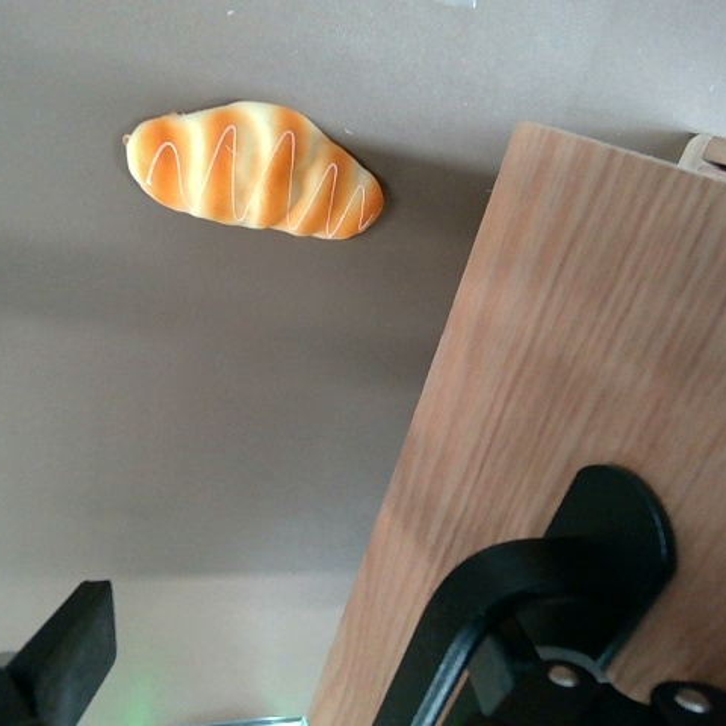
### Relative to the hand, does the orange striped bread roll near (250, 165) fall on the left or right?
left

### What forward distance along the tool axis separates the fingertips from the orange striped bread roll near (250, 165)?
14.1 centimetres

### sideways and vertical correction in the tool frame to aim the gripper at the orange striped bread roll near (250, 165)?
left 2.4 centimetres and up 13.0 centimetres

